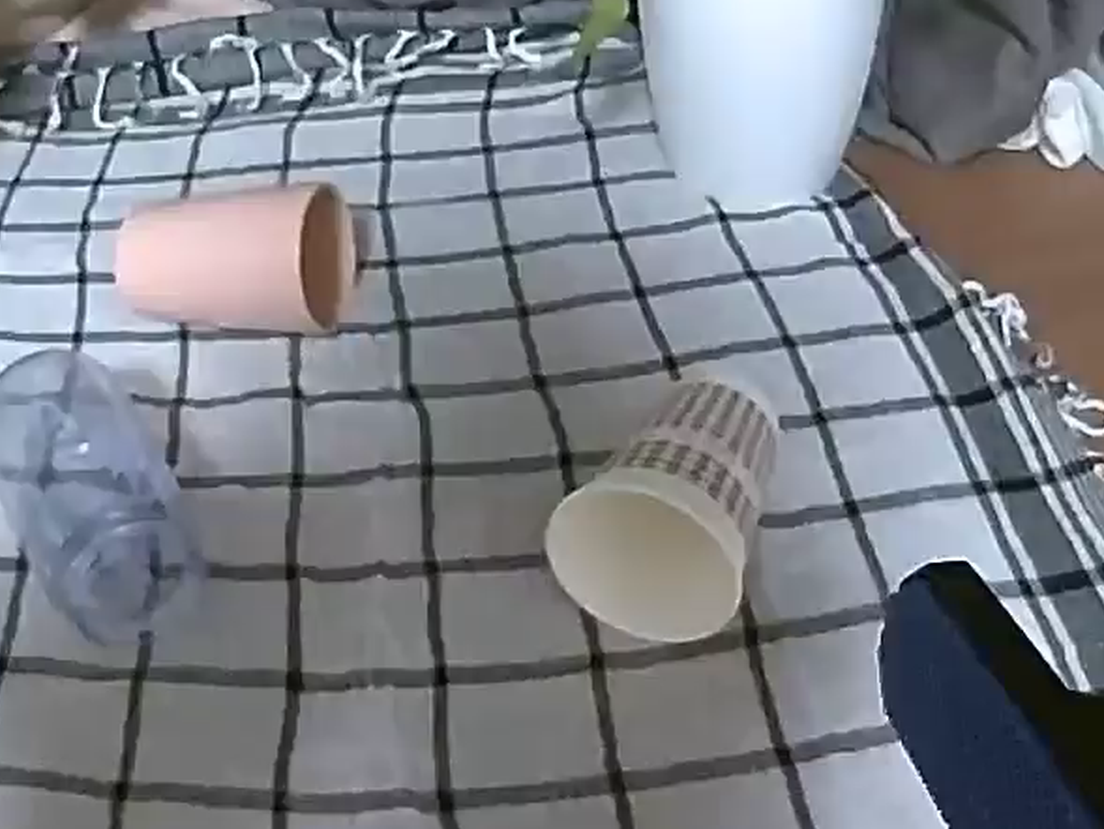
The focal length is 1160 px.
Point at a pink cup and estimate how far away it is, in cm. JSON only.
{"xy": [238, 256], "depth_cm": 54.0}
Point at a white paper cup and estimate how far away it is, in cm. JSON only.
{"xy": [666, 514], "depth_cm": 38.3}
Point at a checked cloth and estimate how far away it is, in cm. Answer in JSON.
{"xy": [422, 768], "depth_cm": 37.4}
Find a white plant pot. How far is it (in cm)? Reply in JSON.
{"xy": [760, 74], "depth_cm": 57.4}
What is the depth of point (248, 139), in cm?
73.7
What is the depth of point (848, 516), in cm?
44.6
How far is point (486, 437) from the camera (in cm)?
50.5
